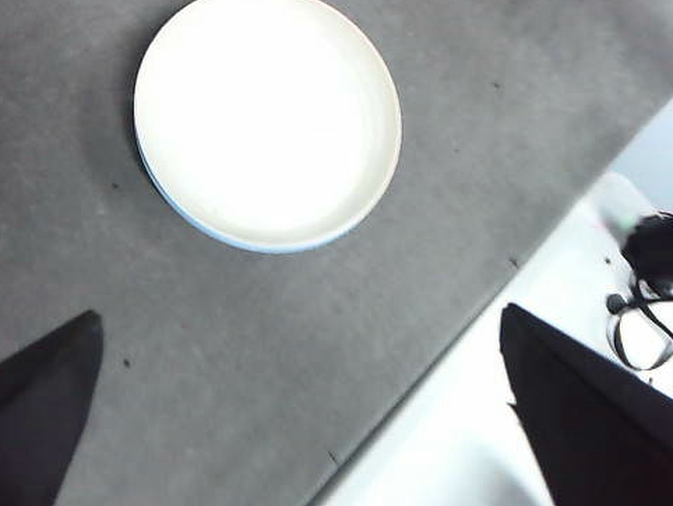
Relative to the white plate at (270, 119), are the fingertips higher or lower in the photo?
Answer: Lower.
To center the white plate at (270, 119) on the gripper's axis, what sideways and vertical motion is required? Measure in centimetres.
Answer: Left: 2.7 centimetres, then down: 6.3 centimetres.
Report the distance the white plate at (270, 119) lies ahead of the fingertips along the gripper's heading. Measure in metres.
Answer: Around 0.371 metres.
